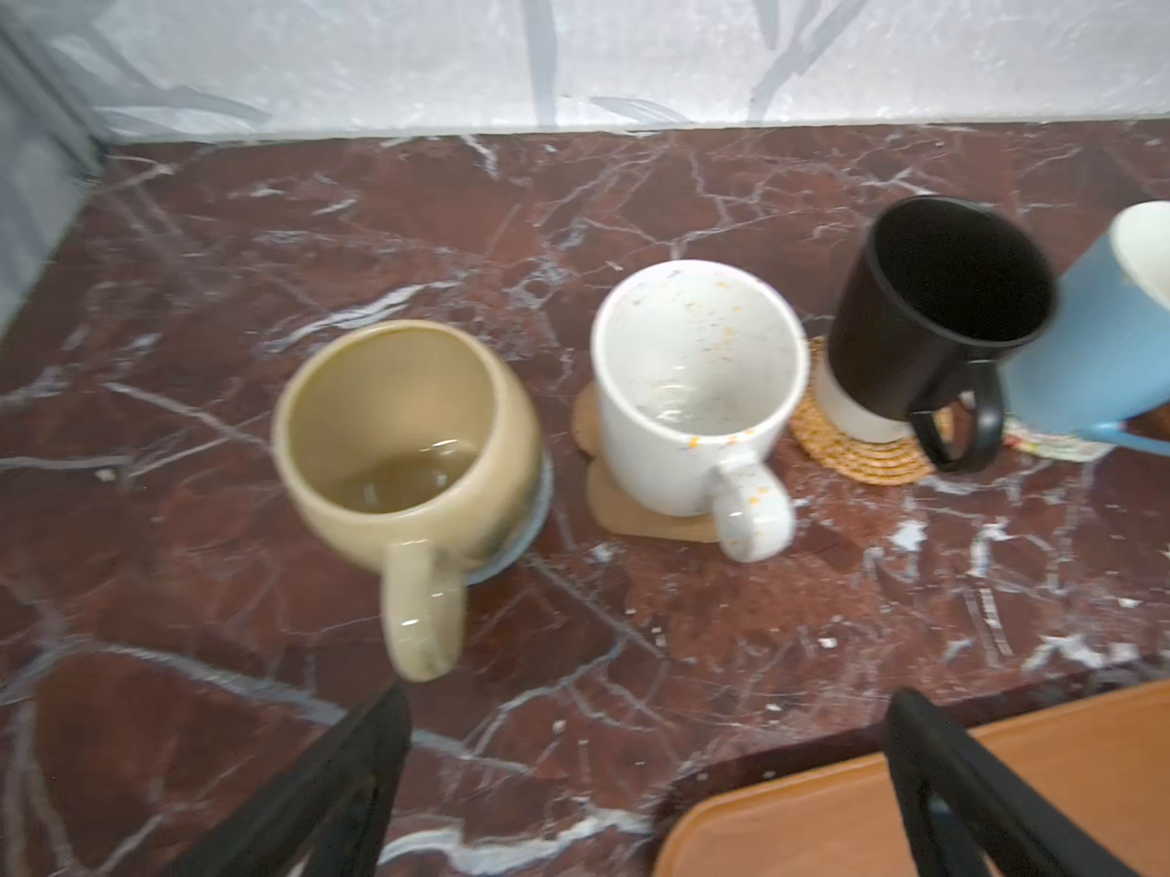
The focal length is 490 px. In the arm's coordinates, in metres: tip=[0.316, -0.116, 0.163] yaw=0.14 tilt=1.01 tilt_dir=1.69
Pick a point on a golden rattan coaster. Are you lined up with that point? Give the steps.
Golden rattan coaster: pixel (883, 464)
Where the gripper would land if lowered vertically: (626, 741)
Error right in the picture: about 0.152 m
Error up in the picture: about 0.134 m
Picture right, in the arm's axes = (cos(yaw), sin(yaw)) = (cos(0.14), sin(0.14)) = (0.990, 0.140)
Picture up, in the arm's axes = (-sin(yaw), cos(yaw)) = (-0.140, 0.990)
Move = error right * picture right + error up * picture up = 0.152 * (0.990, 0.140) + 0.134 * (-0.140, 0.990) = (0.132, 0.154) m
Target = tip + move = (0.316, -0.116) + (0.132, 0.154) = (0.448, 0.038) m
Length of the move = sqrt(0.132^2 + 0.154^2) = 0.203 m
Lined up (within 0.02 m)? 0.203 >= 0.02, so no
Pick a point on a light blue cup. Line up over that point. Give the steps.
Light blue cup: pixel (1166, 251)
Where the gripper would land if lowered vertically: (626, 741)
Error right in the picture: about 0.286 m
Error up in the picture: about 0.211 m
Picture right, in the arm's axes = (cos(yaw), sin(yaw)) = (cos(0.14), sin(0.14)) = (0.990, 0.140)
Picture up, in the arm's axes = (-sin(yaw), cos(yaw)) = (-0.140, 0.990)
Move = error right * picture right + error up * picture up = 0.286 * (0.990, 0.140) + 0.211 * (-0.140, 0.990) = (0.254, 0.249) m
Target = tip + move = (0.316, -0.116) + (0.254, 0.249) = (0.570, 0.133) m
Length of the move = sqrt(0.254^2 + 0.249^2) = 0.356 m
Lined up already (within 0.02 m)? 0.356 >= 0.02, so no
